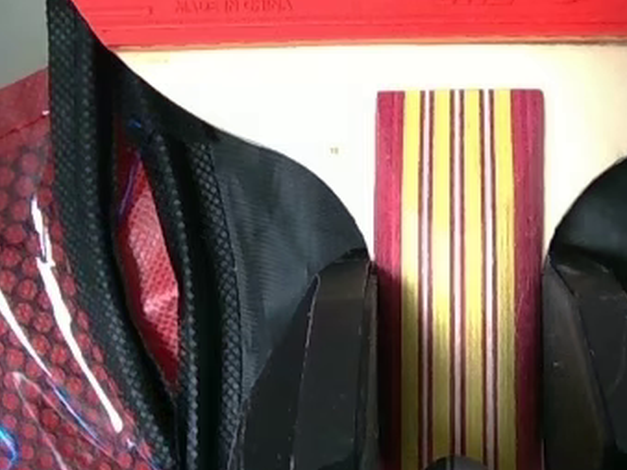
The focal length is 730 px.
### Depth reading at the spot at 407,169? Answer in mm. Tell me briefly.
121 millimeters from the camera.

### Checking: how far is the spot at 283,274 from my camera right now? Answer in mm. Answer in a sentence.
That's 140 millimeters.

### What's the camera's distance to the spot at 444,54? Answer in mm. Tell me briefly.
Roughly 118 millimeters.

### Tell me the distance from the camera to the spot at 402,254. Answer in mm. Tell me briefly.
119 millimeters.

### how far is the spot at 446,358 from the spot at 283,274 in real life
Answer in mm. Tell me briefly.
About 38 millimeters apart.

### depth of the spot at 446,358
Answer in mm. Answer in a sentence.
The depth is 115 millimeters.

